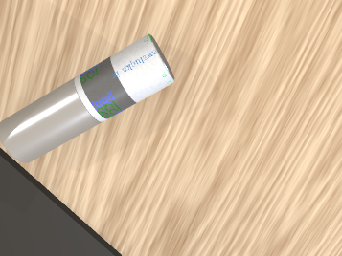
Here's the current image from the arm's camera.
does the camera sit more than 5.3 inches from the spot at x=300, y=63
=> no
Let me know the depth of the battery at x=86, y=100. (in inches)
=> 3.8 inches
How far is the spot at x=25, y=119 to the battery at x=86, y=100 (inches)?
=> 0.7 inches
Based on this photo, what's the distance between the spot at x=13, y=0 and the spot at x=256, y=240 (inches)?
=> 4.2 inches
